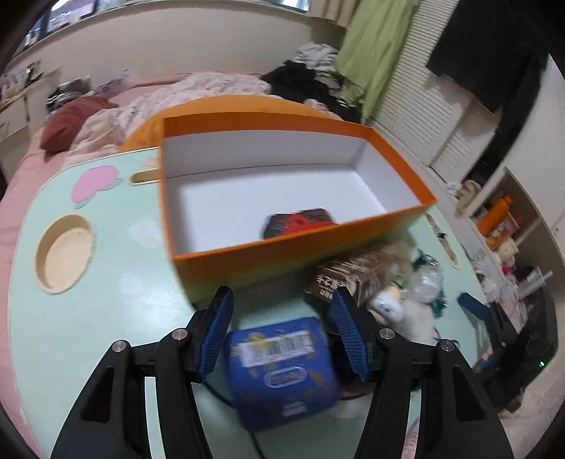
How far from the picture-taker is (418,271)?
0.164 meters

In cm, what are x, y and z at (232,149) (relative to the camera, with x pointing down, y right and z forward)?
(-8.0, -4.4, 18.4)

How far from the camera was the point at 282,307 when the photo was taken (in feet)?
0.477

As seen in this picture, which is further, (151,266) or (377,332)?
(151,266)

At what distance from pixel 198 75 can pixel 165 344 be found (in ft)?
3.157

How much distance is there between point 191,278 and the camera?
0.313ft

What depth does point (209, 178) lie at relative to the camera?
0.619 ft

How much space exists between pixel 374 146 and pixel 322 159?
73 mm

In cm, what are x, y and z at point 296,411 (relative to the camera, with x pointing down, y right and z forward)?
(9.5, 0.9, 9.0)

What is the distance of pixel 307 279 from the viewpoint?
0.162 metres

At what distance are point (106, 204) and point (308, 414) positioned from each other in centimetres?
21.8

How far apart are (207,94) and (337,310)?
0.679 metres

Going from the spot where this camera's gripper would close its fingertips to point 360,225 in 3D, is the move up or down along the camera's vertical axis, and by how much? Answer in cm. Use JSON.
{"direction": "up", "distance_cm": 4.2}

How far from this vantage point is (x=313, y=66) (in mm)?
1037

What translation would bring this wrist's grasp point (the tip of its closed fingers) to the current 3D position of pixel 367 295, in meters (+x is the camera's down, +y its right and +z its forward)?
(0.004, 0.057, 0.002)

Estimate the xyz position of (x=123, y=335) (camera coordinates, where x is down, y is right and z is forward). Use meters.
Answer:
(0.063, -0.100, 0.102)

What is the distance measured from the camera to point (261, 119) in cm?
17.2

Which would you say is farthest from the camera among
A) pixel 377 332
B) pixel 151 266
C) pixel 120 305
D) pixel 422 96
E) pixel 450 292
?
pixel 422 96

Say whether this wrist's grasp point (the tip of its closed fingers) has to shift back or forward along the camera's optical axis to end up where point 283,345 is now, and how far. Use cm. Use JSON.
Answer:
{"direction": "back", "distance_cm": 2.2}

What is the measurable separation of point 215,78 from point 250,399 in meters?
0.976

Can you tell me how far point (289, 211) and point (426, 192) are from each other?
149 millimetres

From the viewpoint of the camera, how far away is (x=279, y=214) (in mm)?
172

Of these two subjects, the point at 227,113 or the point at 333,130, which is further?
the point at 333,130

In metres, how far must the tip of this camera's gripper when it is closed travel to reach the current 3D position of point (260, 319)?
0.024

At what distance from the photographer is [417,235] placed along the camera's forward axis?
0.802 feet

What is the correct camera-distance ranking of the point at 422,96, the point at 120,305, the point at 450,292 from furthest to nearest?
the point at 422,96, the point at 450,292, the point at 120,305

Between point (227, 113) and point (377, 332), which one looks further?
point (227, 113)
